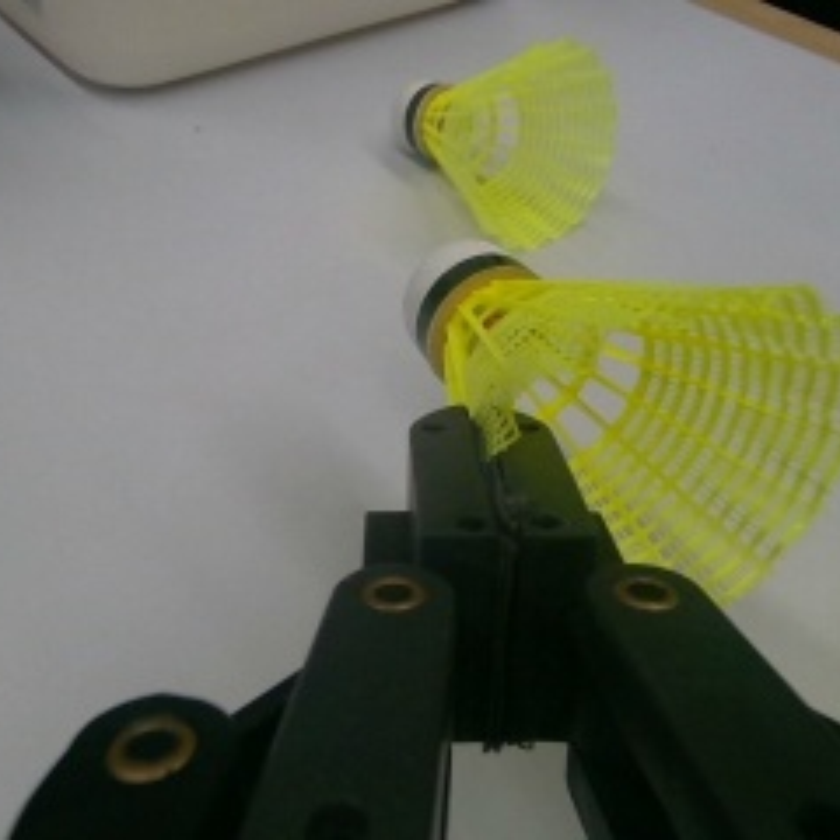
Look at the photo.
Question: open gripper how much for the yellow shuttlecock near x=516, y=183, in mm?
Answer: Around 59 millimeters

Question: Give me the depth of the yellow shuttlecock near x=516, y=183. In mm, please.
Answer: Around 269 millimeters

